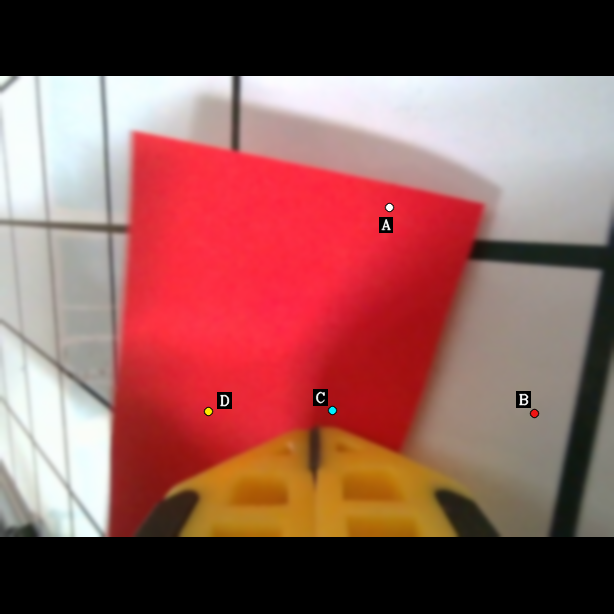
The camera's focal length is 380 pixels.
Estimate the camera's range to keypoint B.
72 millimeters.

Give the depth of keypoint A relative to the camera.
83 millimeters.

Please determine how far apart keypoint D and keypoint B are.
89 millimeters.

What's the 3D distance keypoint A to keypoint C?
51 millimeters.

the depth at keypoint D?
120 millimeters.

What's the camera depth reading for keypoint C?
97 millimeters.

